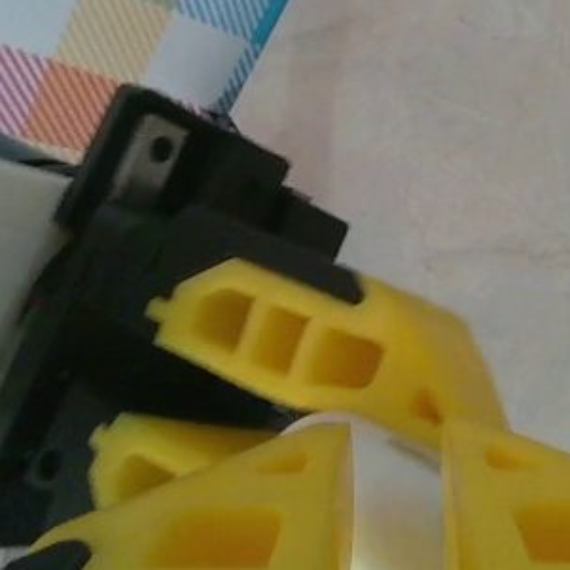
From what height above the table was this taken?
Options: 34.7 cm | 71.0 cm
34.7 cm

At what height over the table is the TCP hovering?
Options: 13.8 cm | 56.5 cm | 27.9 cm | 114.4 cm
27.9 cm

